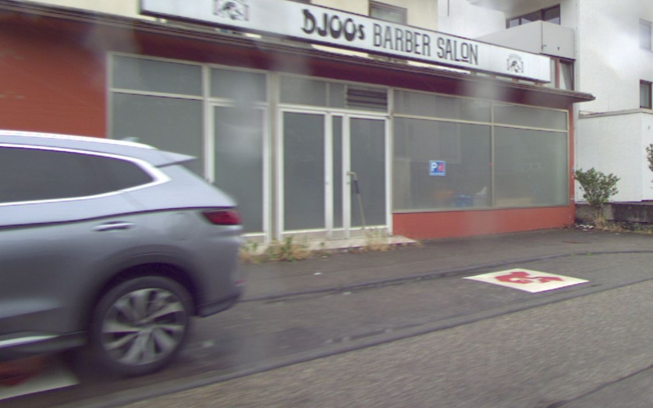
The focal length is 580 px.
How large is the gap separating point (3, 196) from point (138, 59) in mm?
5319

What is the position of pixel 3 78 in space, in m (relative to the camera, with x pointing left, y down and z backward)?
(4.11, -1.56, -7.86)

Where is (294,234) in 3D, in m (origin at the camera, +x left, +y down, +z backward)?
(0.49, 0.47, -9.56)

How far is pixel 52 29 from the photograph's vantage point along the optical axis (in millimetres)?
8117

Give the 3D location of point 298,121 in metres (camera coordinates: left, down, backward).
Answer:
(0.46, -1.39, -10.16)

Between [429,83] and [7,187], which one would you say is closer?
[7,187]

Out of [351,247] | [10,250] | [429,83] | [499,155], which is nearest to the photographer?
[10,250]

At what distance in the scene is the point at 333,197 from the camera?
416 inches

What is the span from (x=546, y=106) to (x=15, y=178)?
41.0 feet

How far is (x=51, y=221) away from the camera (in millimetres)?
4004

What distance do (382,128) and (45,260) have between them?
25.9 ft

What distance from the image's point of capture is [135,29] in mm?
8243

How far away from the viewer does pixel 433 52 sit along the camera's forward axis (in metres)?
10.9

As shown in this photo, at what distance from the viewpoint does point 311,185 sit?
34.0 ft

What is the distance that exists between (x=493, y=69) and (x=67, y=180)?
9751 millimetres

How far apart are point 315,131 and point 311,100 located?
52 cm

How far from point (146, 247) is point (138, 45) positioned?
17.6 ft

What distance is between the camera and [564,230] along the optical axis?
1299 cm

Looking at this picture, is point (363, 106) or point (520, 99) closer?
point (363, 106)

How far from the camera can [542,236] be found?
1208 cm

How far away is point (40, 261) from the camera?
3.93 meters

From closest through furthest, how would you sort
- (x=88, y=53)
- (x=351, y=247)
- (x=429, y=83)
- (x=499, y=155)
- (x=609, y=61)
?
1. (x=88, y=53)
2. (x=351, y=247)
3. (x=429, y=83)
4. (x=499, y=155)
5. (x=609, y=61)

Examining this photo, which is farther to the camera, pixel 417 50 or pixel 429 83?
pixel 429 83
